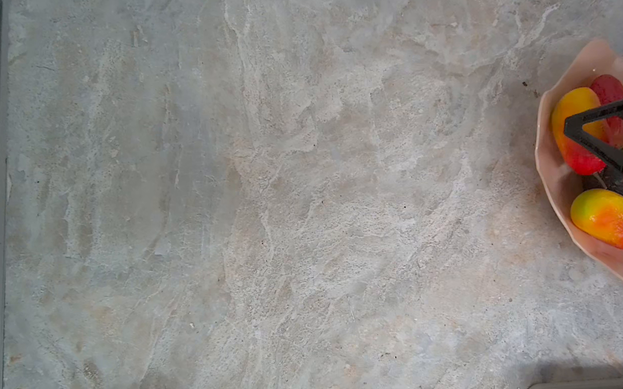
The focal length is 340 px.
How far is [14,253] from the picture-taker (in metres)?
0.38

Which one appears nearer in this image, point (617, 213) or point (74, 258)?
point (617, 213)

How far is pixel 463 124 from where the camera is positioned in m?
0.38

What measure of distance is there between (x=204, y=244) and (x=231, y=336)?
0.302 feet

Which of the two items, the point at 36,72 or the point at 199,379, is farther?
the point at 36,72

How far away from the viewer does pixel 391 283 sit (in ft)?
1.14

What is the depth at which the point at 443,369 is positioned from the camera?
12.78 inches

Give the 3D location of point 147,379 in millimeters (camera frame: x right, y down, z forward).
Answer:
(-157, 171, 345)

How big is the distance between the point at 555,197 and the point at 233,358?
14.45 inches

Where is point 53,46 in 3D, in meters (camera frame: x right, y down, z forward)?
(-0.281, -0.152, 0.430)

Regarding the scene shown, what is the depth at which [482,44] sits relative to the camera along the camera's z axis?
0.40m

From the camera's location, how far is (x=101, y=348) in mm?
355

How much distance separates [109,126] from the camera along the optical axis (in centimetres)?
40.2

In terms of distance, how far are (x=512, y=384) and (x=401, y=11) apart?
1.369 ft

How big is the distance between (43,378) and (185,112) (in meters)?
0.28

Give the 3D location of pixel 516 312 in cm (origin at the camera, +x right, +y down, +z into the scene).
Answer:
(22.4, 12.0, 33.4)

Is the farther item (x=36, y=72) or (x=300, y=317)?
(x=36, y=72)

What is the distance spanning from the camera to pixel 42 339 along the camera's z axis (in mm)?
363

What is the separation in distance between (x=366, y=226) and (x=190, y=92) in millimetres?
240

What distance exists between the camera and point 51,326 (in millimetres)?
365

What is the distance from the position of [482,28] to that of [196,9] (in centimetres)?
34.2
